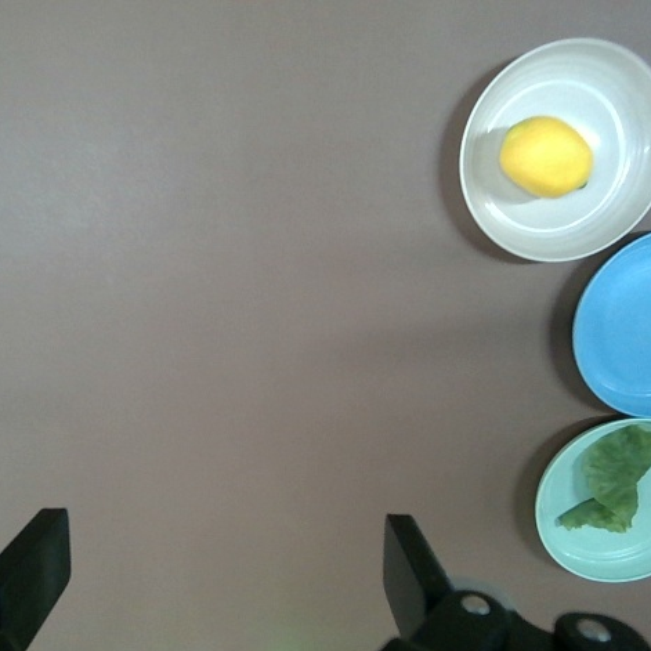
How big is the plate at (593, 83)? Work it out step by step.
True span ≈ 19.6 cm
Edge pixels: (495, 78), (638, 220)
Span in pixels = sqrt((638 - 495)^2 + (220 - 78)^2) = 202 px
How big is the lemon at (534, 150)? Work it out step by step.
True span ≈ 8.0 cm
Edge pixels: (505, 136), (587, 177)
Span in pixels = sqrt((587 - 505)^2 + (177 - 136)^2) = 92 px
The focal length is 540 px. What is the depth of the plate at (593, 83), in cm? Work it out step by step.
Depth = focal length * true span / span in pixels = 540 * 19.6 / 202 = 52.4 cm
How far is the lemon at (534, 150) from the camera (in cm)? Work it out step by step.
Depth = focal length * true span / span in pixels = 540 * 8.0 / 92 = 47.0 cm
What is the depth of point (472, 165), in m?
0.509
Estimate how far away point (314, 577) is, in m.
0.627
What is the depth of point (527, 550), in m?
0.619
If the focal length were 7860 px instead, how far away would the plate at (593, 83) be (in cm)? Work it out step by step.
Depth = focal length * true span / span in pixels = 7860 * 19.6 / 202 = 762.7 cm
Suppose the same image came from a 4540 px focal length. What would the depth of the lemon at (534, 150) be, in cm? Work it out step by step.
Depth = focal length * true span / span in pixels = 4540 * 8.0 / 92 = 394.8 cm
